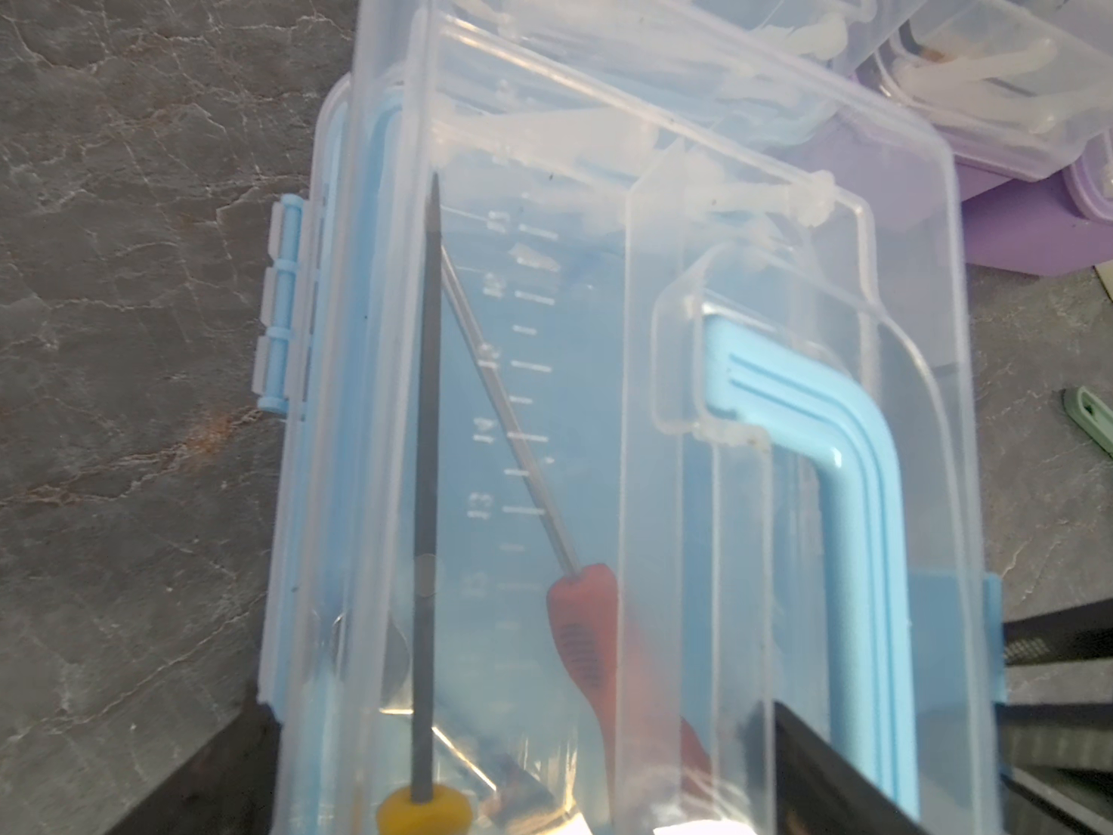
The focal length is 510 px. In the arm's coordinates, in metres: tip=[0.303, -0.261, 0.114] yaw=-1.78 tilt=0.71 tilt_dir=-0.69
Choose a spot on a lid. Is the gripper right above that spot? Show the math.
Lid: at (1021, 77)
Going straight down, the gripper lands at: (398, 633)
Offset right in the image ≈ 0.223 m
Offset up in the image ≈ 0.201 m
Image right, in the arm's axes = (cos(yaw), sin(yaw)) = (cos(-1.78), sin(-1.78)) = (-0.208, -0.978)
Image up, in the arm's axes = (-sin(yaw), cos(yaw)) = (0.978, -0.208)
Move = offset right · image right + offset up · image up = 0.223 · (-0.208, -0.978) + 0.201 · (0.978, -0.208) = (0.150, -0.260) m
Target = tip + move = (0.303, -0.261) + (0.150, -0.260) = (0.453, -0.521) m
Length of the move = √(0.150² + (-0.260)²) = 0.300 m
Lined up (within 0.02 m)? 0.300 ≥ 0.02, so no
